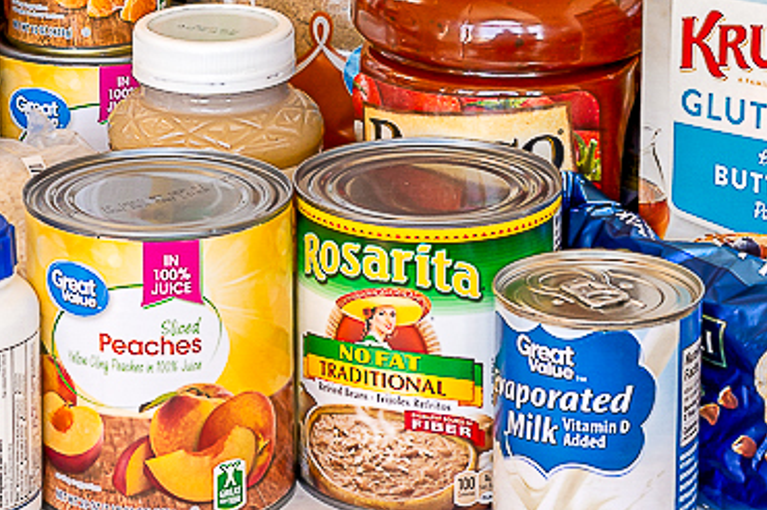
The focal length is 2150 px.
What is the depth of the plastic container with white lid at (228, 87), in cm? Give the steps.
Opposite edges: (108, 120), (323, 120)
Actual span: about 13.0 cm
Span in the image = 323 - 108 = 215 px
Depth = focal length * actual span / span in the image = 2150 * 13.0 / 215 = 130.0 cm
